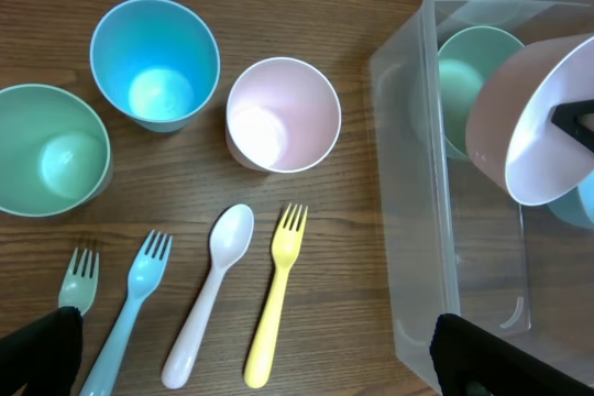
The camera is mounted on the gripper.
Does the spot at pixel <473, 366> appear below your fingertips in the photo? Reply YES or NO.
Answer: YES.
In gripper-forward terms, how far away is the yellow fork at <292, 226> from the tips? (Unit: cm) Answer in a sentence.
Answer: Counting only the direction the gripper points, the yellow fork at <292, 226> is ahead of the jaw tips by 20.5 cm.
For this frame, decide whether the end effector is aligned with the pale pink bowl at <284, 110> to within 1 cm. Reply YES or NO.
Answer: NO
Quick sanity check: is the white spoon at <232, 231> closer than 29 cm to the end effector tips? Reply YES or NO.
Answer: YES
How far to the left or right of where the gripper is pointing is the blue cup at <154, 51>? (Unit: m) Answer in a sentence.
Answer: The off-center distance of the blue cup at <154, 51> from the gripper centerline is 0.079 m left.
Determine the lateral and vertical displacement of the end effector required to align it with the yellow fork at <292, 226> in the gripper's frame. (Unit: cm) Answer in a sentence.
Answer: The in-plane displacement from the gripper axis to the yellow fork at <292, 226> amounts to 2.9 cm right and 8.9 cm down.
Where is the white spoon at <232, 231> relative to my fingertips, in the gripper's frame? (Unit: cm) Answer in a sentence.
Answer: The TCP reaches the white spoon at <232, 231> after a tool-frame translation of 2.2 cm left, 8.3 cm down and 18.4 cm forward.
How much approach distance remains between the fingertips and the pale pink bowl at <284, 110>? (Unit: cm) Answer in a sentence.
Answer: Measured along the approach axis, the fingertips are short of the pale pink bowl at <284, 110> by 22.8 cm.
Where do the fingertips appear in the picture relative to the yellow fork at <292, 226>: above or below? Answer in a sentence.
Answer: In the picture, the fingertips are below the yellow fork at <292, 226>.
